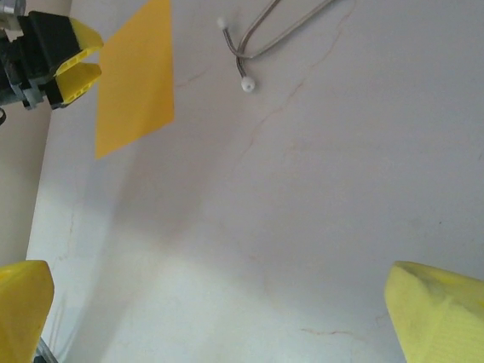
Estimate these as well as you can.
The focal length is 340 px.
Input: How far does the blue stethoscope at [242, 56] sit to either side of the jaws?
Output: Just about 21 millimeters right.
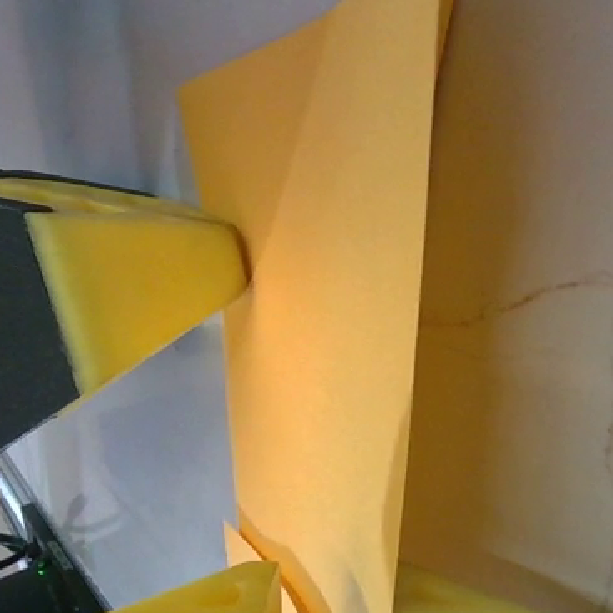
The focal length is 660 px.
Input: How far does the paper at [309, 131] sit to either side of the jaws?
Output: Just about 3 millimeters left.
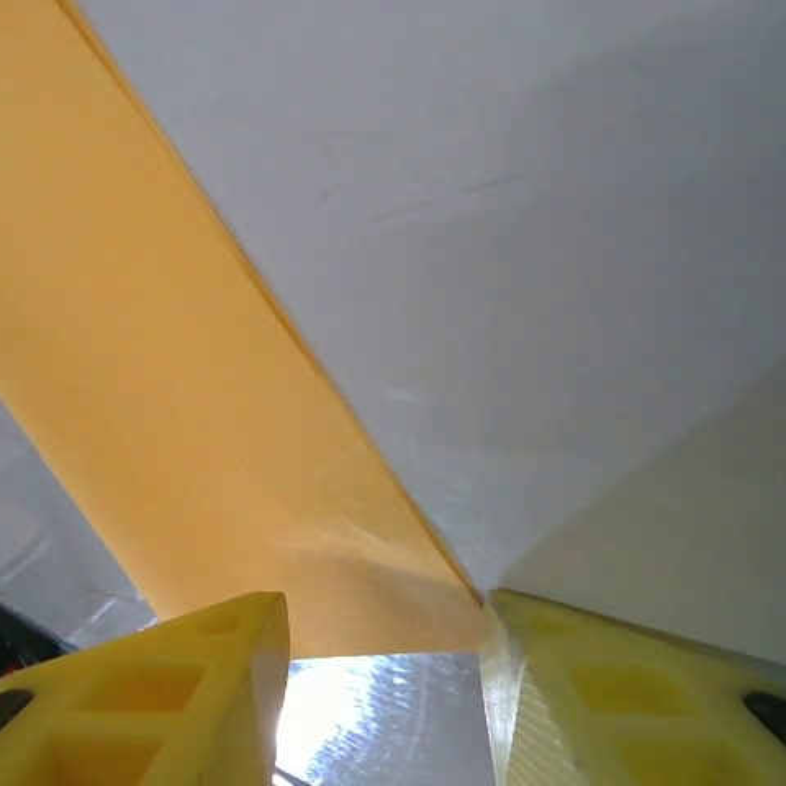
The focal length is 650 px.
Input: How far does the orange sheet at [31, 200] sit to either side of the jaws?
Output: Just about 56 millimeters left.
